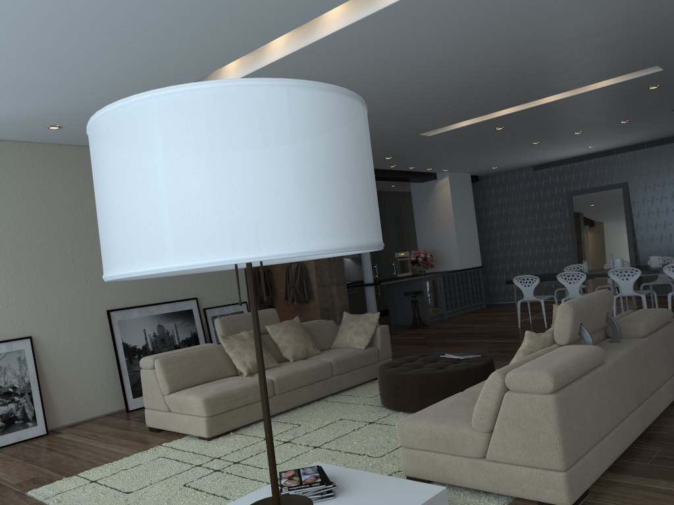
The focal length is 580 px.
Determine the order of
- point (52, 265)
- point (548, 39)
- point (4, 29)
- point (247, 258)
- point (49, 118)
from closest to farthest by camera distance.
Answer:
point (247, 258) → point (4, 29) → point (548, 39) → point (49, 118) → point (52, 265)

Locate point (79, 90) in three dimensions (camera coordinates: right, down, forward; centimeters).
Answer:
(-209, -132, 476)

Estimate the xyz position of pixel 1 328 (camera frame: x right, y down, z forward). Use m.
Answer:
(-3.29, 0.75, 5.73)

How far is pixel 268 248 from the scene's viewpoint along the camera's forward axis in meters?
1.17

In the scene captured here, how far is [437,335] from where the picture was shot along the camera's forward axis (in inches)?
373

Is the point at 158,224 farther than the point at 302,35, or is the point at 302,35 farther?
the point at 302,35

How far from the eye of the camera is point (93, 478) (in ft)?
13.7

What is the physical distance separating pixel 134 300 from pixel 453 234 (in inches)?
288

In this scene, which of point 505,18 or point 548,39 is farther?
point 548,39

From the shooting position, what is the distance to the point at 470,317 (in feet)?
37.8

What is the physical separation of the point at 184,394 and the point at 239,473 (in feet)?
4.27

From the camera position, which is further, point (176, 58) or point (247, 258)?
point (176, 58)

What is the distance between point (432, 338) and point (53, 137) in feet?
19.7

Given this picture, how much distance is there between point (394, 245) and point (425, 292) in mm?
3278

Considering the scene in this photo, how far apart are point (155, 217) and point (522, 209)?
41.9 ft

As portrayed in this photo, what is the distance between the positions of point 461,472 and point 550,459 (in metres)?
0.53

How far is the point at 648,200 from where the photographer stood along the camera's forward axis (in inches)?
448

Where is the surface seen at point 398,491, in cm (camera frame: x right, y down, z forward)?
(30, 118, 288)

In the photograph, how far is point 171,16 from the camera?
364cm

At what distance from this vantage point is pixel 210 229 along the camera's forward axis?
115 cm

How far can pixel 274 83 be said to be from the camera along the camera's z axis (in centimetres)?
119

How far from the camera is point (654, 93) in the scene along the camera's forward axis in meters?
7.29

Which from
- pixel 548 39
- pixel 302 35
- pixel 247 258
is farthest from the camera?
pixel 548 39
